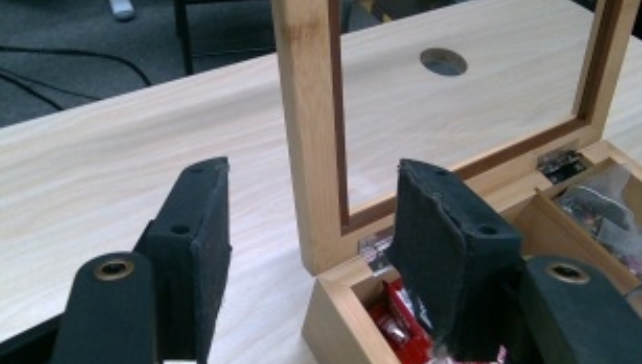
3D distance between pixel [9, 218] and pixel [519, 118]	13.6 in
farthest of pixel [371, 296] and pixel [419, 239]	Pixel [371, 296]
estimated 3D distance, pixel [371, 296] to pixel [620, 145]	12.8 in
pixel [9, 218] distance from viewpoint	11.9 in
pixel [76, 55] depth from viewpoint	54.1 in
